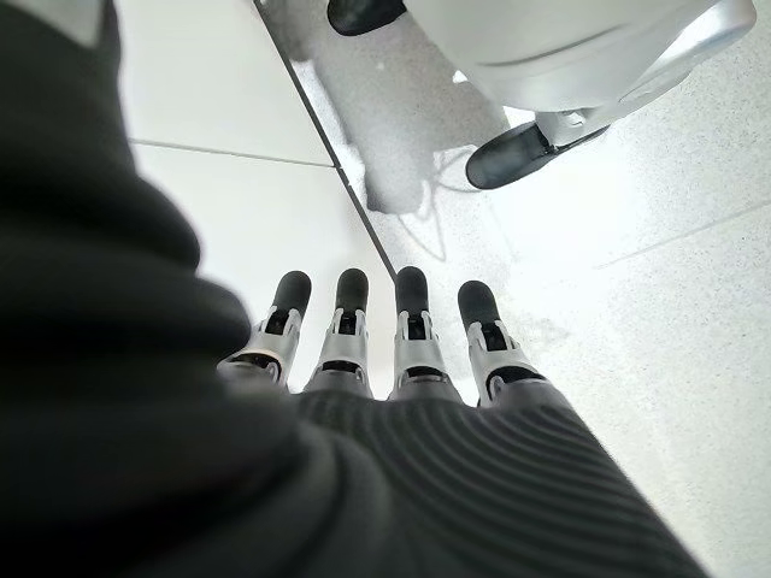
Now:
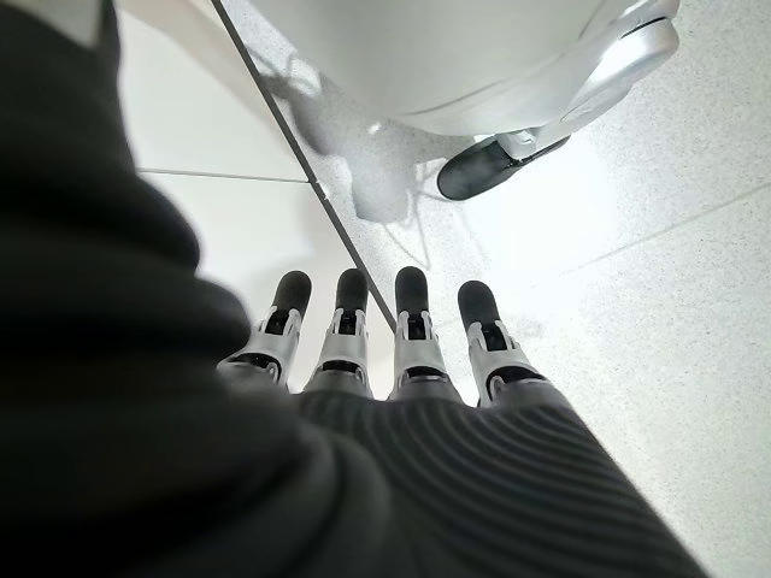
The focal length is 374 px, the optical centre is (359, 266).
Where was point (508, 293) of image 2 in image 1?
[535, 287]
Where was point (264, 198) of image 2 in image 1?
[292, 180]
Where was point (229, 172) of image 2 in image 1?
[259, 153]
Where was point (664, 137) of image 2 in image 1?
[710, 129]
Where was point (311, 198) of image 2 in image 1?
[333, 184]
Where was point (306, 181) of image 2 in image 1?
[331, 165]
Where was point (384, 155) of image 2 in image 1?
[411, 142]
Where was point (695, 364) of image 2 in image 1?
[729, 367]
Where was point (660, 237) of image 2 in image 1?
[700, 234]
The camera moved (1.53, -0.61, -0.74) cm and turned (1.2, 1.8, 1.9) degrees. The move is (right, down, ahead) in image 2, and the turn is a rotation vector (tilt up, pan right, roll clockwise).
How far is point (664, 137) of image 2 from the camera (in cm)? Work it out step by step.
In image 1: (710, 129)
Lens distortion: too large to triangulate
Estimated depth ≈ 49.3 cm
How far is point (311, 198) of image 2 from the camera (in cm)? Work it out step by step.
In image 1: (333, 184)
Lens distortion: small
Without the rotation = (333, 184) rotated by (-1.2, -1.8, -1.9) degrees = (319, 193)
Parallax in x = 319 − 311 = 8 px, too small to triangulate
Estimated depth ≈ 54.0 cm
